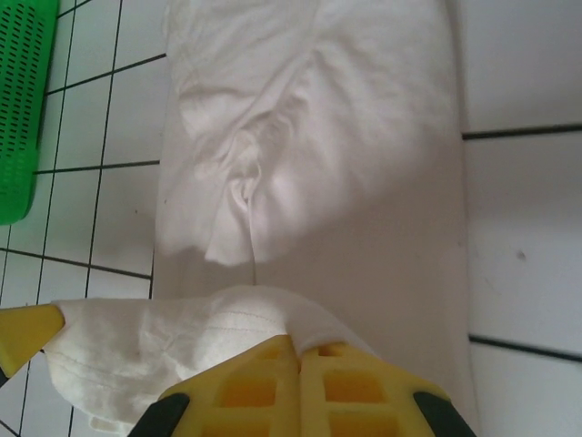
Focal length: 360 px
Operator: Order pixel [123, 320] and pixel [463, 321] by distance to the camera: which is closest?
Robot: pixel [463, 321]
Operator: Which is closest to the camera between pixel [171, 76] and pixel [365, 329]?
Robot: pixel [365, 329]
Operator: I wonder if pixel [28, 21] is further away from the camera than pixel [262, 392].
Robot: yes
Operator: How far from the camera would you say pixel [413, 381] is? No need to be exact.
Robot: 0.07 metres
Operator: How far is pixel [262, 392] located from pixel [123, 320]? No need to be exact.
Robot: 0.17 metres
Operator: Please give distance of pixel [463, 321] from pixel [171, 76]. No need to be exact.
Robot: 0.30 metres
